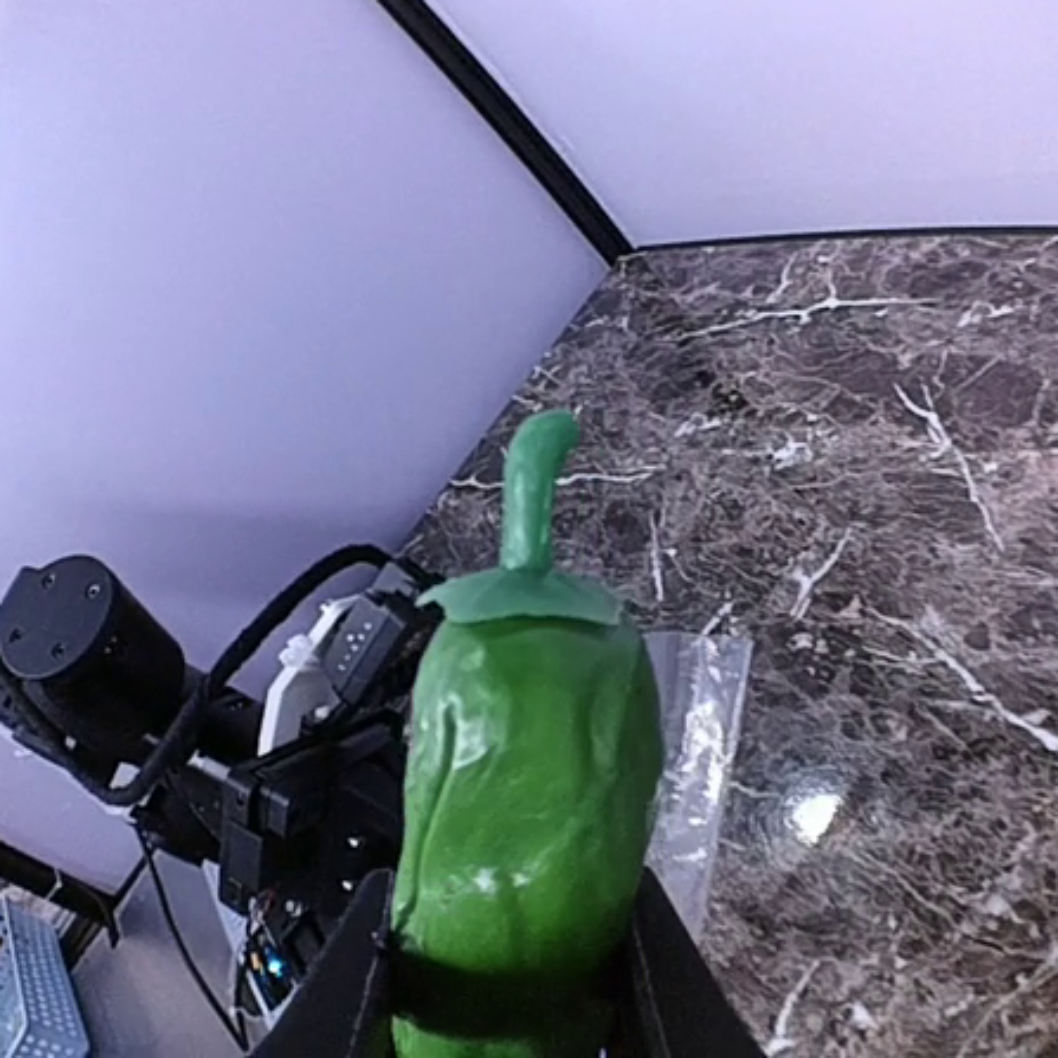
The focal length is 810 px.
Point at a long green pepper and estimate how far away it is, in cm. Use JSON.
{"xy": [536, 760], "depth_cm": 6.9}
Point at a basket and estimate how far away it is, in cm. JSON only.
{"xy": [36, 1011], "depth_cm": 61.7}
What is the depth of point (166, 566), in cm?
78.1
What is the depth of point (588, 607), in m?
0.08
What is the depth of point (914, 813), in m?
0.35
